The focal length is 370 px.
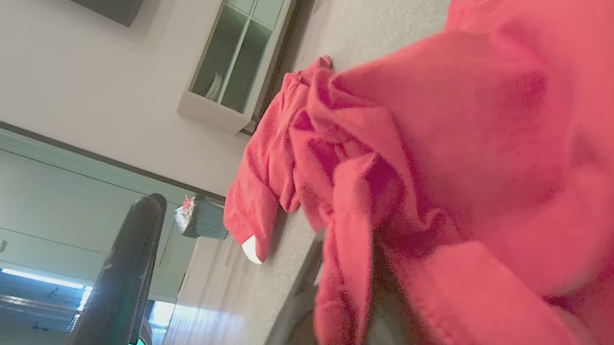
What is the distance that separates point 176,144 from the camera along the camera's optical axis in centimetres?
199.2

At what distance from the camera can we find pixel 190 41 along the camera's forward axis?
2019mm

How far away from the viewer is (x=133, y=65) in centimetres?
194.0

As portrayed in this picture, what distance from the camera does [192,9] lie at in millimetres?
2047

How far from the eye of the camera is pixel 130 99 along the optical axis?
1.934m

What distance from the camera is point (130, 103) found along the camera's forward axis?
193.0 cm

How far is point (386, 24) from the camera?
0.338 meters

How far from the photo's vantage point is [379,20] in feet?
1.196

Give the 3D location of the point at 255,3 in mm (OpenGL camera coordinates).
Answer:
(-274, 912, -2133)

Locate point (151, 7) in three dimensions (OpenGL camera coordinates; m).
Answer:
(-0.771, 0.817, -1.996)

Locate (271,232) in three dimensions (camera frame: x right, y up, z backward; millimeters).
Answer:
(-34, -60, -368)

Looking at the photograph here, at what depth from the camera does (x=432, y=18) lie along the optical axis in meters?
0.255
